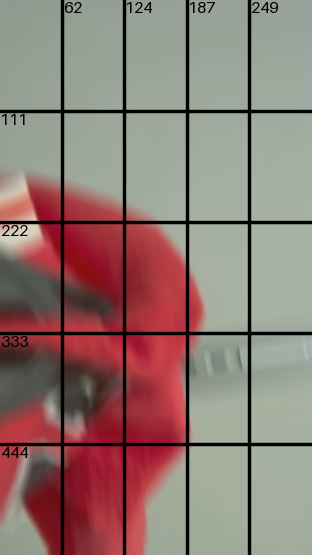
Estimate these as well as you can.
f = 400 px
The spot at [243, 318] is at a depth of 51.5 cm.
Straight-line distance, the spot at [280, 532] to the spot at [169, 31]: 67.2 cm.
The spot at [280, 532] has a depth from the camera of 52.6 cm.
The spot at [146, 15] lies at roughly 50.4 cm from the camera.
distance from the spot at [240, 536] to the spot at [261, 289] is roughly 35.4 cm
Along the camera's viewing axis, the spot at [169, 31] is 50.2 cm out.
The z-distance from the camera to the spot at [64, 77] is 52.1 cm.
